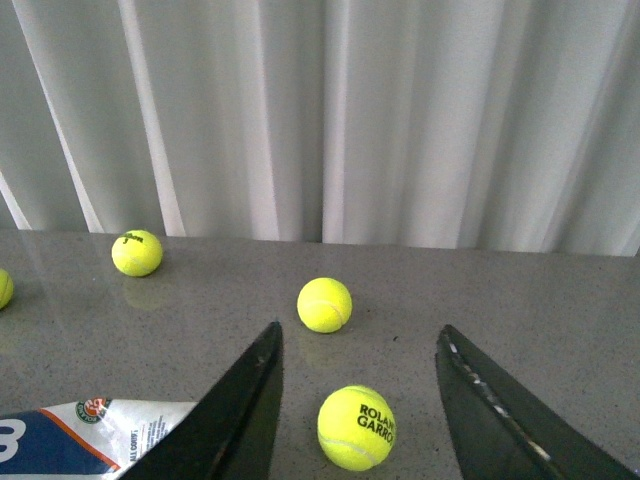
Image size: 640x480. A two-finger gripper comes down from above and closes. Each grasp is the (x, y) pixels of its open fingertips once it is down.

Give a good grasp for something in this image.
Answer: [[109, 259], [165, 249]]

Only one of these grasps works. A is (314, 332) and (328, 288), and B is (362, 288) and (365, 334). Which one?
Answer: A

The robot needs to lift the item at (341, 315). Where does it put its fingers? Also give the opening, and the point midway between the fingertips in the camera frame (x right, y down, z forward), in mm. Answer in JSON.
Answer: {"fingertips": [[295, 316], [354, 304]], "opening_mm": 77, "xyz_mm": [6, 80, 487]}

